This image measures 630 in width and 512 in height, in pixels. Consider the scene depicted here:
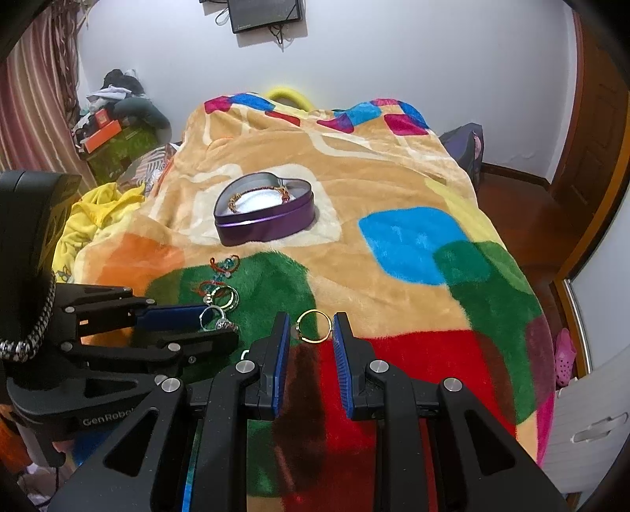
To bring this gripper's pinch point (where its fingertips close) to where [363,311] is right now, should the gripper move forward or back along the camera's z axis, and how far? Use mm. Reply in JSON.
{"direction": "forward", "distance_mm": 21}

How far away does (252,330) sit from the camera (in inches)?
6.25

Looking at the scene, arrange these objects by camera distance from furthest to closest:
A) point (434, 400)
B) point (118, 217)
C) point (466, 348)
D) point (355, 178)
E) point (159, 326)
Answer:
point (118, 217), point (355, 178), point (159, 326), point (466, 348), point (434, 400)

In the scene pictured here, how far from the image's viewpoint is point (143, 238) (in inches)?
9.12

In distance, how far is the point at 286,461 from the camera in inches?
3.81

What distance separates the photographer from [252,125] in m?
0.561

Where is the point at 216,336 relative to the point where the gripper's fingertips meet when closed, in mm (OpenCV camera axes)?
(-56, 10, 7)

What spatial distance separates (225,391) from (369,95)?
1533 mm

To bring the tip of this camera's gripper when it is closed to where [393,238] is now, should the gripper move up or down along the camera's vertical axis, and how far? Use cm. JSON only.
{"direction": "up", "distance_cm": 5.5}

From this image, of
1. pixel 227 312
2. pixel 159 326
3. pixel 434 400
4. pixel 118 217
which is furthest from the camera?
pixel 118 217

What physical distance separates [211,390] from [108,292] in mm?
133

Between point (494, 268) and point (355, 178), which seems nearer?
point (494, 268)

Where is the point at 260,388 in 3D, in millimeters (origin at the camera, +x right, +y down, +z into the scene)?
(-15, 42, 72)

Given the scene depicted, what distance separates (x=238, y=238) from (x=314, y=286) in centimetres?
9.3

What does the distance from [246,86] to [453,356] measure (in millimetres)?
1628

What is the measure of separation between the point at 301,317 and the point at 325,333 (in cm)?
2.1

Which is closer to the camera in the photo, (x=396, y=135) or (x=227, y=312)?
(x=227, y=312)

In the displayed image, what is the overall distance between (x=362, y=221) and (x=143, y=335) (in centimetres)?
21.9

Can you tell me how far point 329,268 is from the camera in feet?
0.608

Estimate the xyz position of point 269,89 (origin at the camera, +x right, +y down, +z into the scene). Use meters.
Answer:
(-0.226, -1.038, 1.201)

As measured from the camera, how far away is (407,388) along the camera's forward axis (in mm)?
66

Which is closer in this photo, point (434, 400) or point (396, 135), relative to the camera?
point (434, 400)

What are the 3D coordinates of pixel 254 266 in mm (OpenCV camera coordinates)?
(-44, 5, 201)

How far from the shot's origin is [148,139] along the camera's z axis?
1.367 meters

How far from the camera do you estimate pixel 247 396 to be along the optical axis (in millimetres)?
68

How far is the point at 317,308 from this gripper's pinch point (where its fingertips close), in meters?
0.032

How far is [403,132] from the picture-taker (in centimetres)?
56.0
